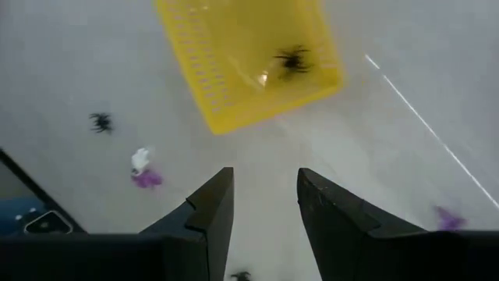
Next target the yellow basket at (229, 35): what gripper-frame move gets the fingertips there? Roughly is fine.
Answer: left by 29 mm, then up by 63 mm, then forward by 166 mm
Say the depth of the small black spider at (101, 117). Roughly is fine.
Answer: 308 mm
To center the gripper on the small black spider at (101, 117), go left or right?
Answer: left
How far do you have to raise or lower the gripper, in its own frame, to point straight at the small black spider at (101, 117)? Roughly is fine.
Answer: down by 28 mm
